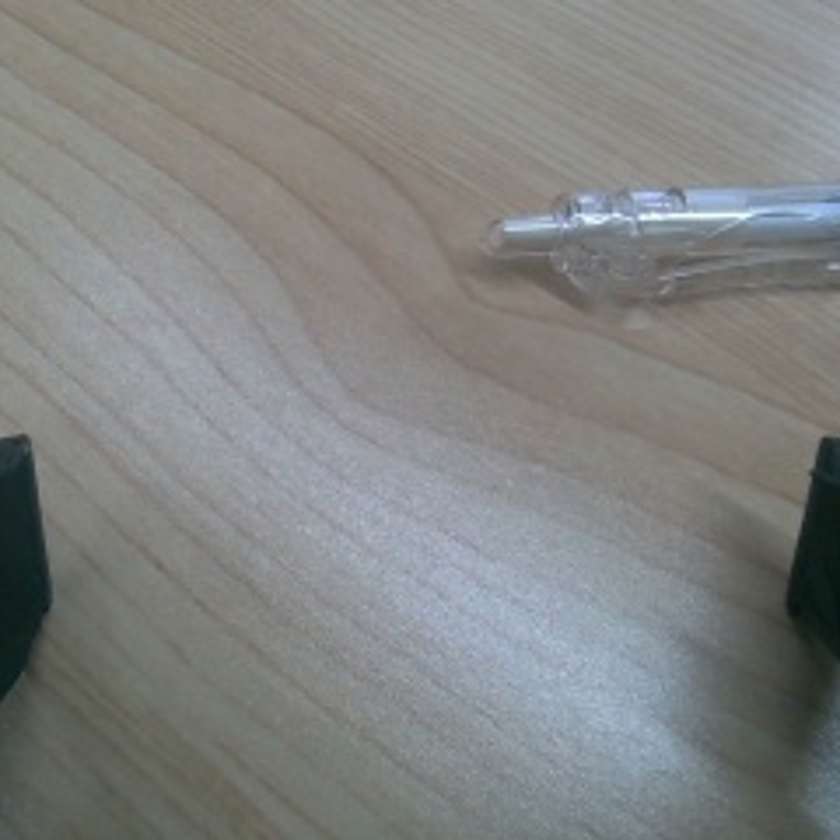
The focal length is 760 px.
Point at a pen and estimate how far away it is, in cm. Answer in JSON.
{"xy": [799, 239], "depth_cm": 11.2}
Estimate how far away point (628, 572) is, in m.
0.097
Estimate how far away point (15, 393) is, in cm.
10.9
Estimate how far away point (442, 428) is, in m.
0.106
